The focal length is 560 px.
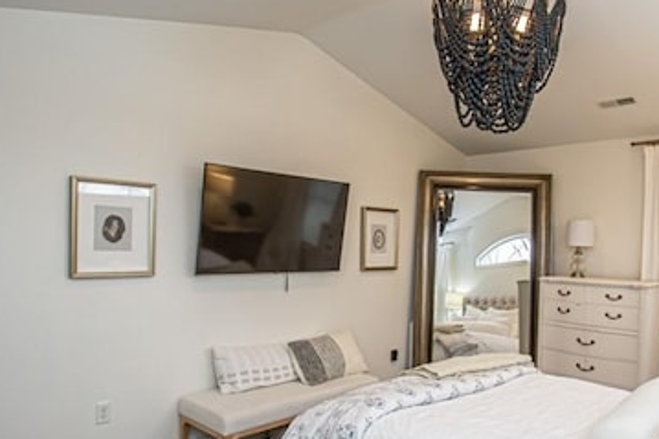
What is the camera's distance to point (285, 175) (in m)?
3.91

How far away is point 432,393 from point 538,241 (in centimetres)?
262

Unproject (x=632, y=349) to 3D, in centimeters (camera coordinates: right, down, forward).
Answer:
(221, 95, 385)

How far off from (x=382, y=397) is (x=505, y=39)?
5.13ft

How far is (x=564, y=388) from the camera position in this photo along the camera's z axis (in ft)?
8.63

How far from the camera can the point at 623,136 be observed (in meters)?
4.30

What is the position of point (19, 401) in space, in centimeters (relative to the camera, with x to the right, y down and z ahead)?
(-154, 92, 297)

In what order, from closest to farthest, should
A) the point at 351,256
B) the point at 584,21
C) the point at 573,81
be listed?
the point at 584,21, the point at 573,81, the point at 351,256

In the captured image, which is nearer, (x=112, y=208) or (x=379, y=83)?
(x=112, y=208)

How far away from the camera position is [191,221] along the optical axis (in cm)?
359

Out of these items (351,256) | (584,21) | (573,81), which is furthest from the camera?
(351,256)

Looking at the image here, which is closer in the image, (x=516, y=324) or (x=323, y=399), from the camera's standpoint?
(x=323, y=399)

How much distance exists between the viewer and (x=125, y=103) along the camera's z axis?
333 cm

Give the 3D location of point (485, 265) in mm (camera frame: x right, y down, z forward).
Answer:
(1353, 396, 4724)

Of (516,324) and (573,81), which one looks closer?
(573,81)

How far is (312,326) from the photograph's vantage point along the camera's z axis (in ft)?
13.7

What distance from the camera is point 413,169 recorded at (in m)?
4.93

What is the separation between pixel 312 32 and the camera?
3.97m

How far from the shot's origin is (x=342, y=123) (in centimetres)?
441

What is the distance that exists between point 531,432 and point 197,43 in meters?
2.89

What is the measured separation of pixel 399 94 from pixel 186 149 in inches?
72.8

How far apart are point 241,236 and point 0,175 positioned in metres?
1.32

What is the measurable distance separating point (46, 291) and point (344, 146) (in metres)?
2.28
